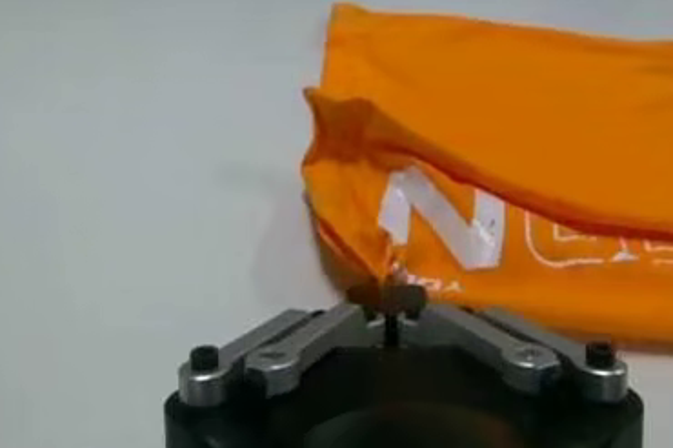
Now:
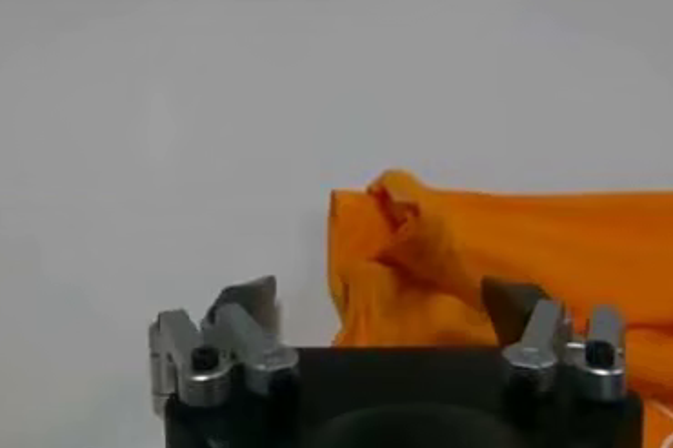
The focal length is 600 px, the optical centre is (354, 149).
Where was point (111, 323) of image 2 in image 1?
[101, 320]
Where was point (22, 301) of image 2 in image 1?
[12, 292]
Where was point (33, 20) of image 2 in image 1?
[53, 31]
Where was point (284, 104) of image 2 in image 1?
[293, 125]
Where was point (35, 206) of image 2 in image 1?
[35, 202]
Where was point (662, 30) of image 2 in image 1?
hidden
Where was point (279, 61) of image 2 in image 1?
[290, 85]
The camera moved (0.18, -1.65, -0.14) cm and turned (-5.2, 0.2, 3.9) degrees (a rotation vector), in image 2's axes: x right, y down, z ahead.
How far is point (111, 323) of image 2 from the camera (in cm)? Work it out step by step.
Match in image 1: (101, 320)
Lens distortion: small
Without the rotation = (101, 320) rotated by (5.2, -0.2, -3.9) degrees = (114, 279)
Disparity in y = 279 - 323 = -44 px
Pixels from centre = 279 - 149 = 130 px
Depth = (focal length · move down - pixels from centre · move ahead) / disparity = (600 · (-1.65) - 130 · (-0.14)) / (-44) = (-990 - (-18.2)) / (-44) = -971.8 / (-44) = 22.1 cm
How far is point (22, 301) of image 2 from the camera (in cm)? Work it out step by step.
Match in image 1: (12, 292)
Lens distortion: small
Without the rotation = (12, 292) rotated by (5.2, -0.2, -3.9) degrees = (24, 258)
Disparity in y = 258 - 301 = -43 px
Pixels from centre = 258 - 149 = 109 px
Depth = (focal length · move down - pixels from centre · move ahead) / disparity = (600 · (-1.65) - 109 · (-0.14)) / (-43) = (-990 - (-15.26)) / (-43) = -974.74 / (-43) = 22.7 cm
